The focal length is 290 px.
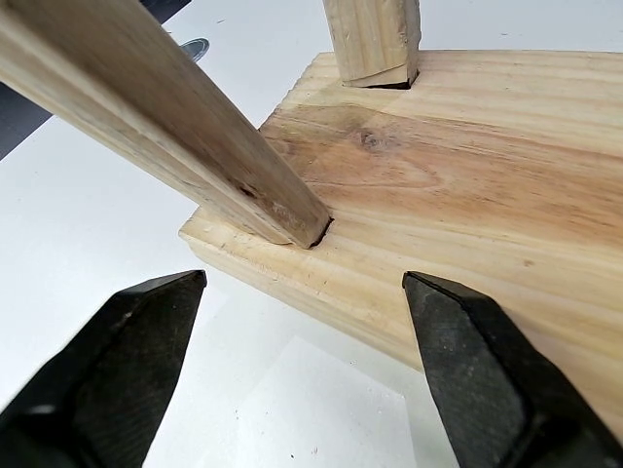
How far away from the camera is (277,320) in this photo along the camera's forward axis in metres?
0.15

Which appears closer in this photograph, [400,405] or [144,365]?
[144,365]

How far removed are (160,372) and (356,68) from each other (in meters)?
0.18

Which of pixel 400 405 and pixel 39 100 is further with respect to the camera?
pixel 400 405

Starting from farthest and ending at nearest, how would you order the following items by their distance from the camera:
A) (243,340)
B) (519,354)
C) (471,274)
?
(243,340) → (471,274) → (519,354)

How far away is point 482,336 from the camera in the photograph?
2.37 inches

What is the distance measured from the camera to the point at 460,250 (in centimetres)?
11.1

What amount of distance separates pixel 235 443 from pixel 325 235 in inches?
3.80

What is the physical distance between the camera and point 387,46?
0.498ft

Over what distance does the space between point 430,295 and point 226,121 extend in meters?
0.08

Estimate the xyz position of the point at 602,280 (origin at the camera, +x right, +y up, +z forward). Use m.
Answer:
(0.094, -0.008, 0.095)

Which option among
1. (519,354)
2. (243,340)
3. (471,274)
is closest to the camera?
(519,354)

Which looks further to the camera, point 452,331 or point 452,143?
point 452,143

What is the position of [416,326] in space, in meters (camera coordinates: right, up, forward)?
(0.031, -0.021, 0.088)

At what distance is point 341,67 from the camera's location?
17.1 cm

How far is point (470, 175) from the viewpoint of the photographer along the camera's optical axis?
0.12 meters

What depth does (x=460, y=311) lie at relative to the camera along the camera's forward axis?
6.7 cm

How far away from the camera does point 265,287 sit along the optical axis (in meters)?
0.14

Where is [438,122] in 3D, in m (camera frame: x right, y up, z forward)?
(0.063, 0.065, 0.146)

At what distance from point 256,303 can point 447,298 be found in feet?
0.34

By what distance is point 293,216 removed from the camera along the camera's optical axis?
0.12 meters
